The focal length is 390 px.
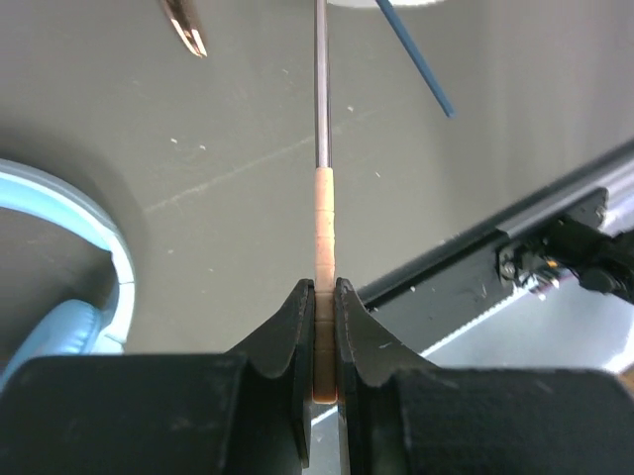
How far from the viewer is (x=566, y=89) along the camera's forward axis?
17.14 inches

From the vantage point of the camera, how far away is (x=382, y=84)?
33.9cm

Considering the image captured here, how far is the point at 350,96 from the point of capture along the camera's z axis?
33.1cm

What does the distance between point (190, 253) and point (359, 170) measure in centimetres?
17.1

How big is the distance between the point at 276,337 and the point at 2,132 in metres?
0.262

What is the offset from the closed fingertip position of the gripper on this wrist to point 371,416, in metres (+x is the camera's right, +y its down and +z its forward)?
(0.006, 0.004, -0.099)

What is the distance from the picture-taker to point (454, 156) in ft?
1.344

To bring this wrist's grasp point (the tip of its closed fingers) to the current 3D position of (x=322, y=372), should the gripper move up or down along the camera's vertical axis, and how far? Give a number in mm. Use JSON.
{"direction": "down", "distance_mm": 19}

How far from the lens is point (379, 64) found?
32.9 centimetres

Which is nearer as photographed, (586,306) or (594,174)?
(594,174)

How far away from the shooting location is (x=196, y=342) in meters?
0.376

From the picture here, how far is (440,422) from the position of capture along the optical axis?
0.105 feet

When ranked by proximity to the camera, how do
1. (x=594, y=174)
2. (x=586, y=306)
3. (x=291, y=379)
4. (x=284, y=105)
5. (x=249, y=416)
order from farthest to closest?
(x=586, y=306), (x=594, y=174), (x=284, y=105), (x=291, y=379), (x=249, y=416)

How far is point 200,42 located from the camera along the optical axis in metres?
0.264

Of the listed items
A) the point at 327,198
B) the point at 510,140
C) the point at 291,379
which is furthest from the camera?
the point at 510,140

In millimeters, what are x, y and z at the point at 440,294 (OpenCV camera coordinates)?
(152, 72, 496)

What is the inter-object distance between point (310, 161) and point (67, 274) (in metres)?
0.215

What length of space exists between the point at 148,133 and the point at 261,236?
0.127 meters

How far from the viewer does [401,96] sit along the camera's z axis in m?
0.351

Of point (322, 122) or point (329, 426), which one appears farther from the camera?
point (329, 426)

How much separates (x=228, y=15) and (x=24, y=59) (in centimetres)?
12.9

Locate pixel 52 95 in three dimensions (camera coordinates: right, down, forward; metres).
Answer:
(-0.173, -0.092, 0.246)

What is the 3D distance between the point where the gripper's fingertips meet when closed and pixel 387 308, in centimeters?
33.3

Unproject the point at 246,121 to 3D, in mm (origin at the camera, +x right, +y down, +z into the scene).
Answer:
(-60, -92, 304)

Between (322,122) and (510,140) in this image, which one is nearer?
(322,122)

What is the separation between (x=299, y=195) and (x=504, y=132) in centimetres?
24.6

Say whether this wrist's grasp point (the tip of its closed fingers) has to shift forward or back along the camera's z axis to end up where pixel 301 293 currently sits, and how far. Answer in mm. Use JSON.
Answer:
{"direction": "back", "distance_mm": 22}
